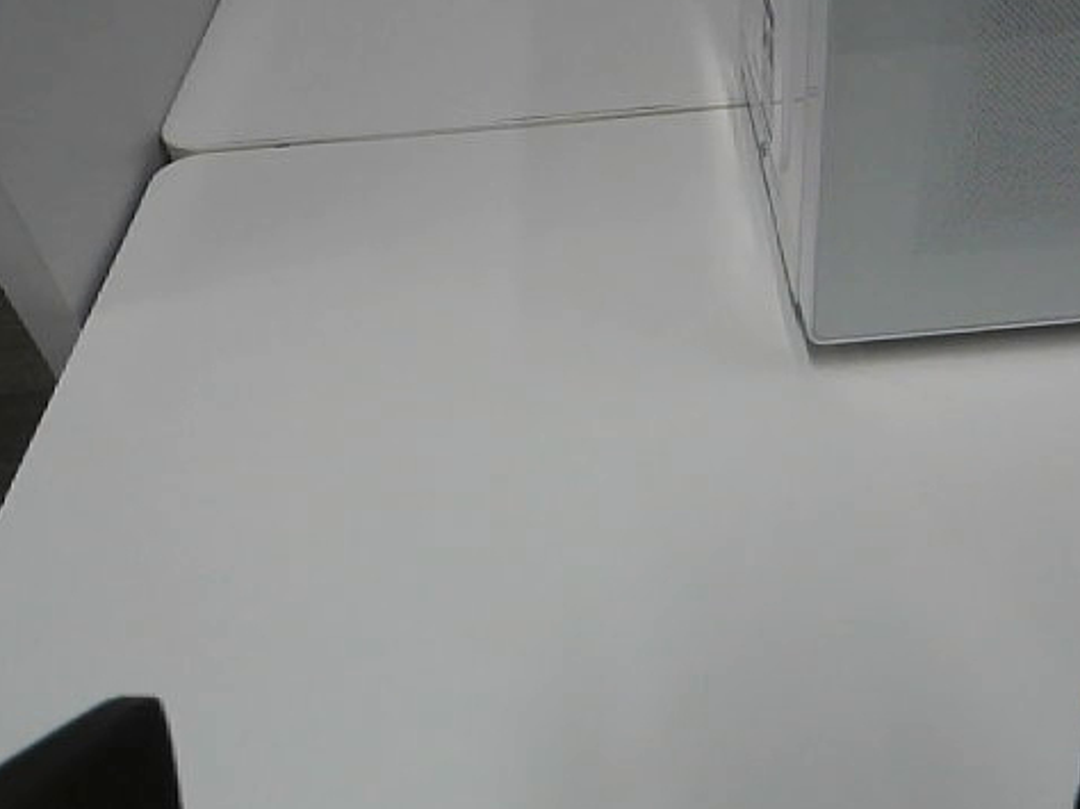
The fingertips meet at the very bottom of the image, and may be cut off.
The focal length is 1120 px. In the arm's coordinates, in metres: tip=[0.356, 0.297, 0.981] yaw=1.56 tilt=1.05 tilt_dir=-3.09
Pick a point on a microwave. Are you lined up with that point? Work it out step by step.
Microwave: at (992, 153)
Where the gripper would land, going straight down: below the picture
Offset right in the picture ≈ 0.129 m
Offset up in the picture ≈ 0.331 m
Picture right, in the arm's axes = (cos(yaw), sin(yaw)) = (cos(1.56), sin(1.56)) = (0.011, 1.000)
Picture up, in the arm's axes = (-sin(yaw), cos(yaw)) = (-1.000, 0.011)
Move = offset right · picture right + offset up · picture up = 0.129 · (0.011, 1.000) + 0.331 · (-1.000, 0.011) = (-0.330, 0.133) m
Target = tip + move = (0.356, 0.297) + (-0.330, 0.133) = (0.026, 0.430) m
Distance to move = √((-0.330)² + 0.133²) = 0.356 m
Lined up (within 0.02 m)? 0.356 ≥ 0.02, so no
